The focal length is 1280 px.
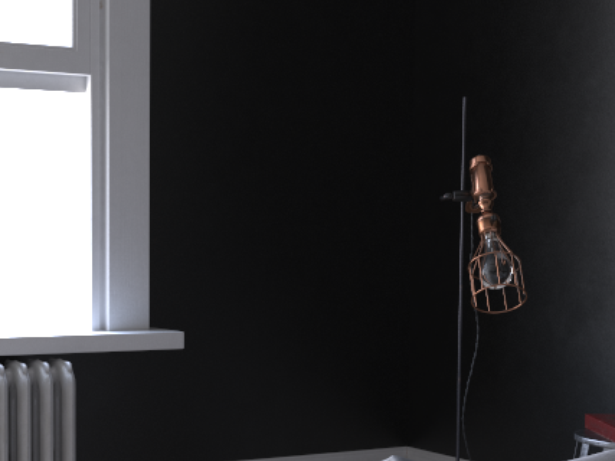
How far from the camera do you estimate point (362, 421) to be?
18.9ft

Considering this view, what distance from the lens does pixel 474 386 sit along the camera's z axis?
18.1ft

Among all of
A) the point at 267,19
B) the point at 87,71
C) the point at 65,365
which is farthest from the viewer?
the point at 267,19

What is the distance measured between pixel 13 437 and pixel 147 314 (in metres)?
0.76

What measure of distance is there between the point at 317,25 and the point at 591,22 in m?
1.19

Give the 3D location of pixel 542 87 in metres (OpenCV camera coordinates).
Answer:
(0.92, -0.56, 5.24)

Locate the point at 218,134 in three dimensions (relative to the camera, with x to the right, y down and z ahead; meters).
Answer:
(-0.37, -0.40, 5.37)

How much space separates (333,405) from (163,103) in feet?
5.05

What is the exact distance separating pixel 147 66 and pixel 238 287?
1.01 m

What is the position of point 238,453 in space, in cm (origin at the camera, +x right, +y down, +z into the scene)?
(-29, 95, 541)

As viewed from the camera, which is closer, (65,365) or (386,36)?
(65,365)

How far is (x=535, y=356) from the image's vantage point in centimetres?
523

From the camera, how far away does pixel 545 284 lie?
17.0ft

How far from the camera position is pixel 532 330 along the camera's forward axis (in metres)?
5.24

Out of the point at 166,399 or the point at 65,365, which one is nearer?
the point at 65,365

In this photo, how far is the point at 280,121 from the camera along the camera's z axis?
553 cm

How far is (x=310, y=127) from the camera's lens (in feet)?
18.4

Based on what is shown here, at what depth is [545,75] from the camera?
5.22 meters

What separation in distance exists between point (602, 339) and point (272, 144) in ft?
5.21

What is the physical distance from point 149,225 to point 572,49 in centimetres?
176

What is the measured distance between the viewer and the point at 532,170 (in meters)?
5.27

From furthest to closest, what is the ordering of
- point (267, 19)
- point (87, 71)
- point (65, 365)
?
point (267, 19) → point (87, 71) → point (65, 365)
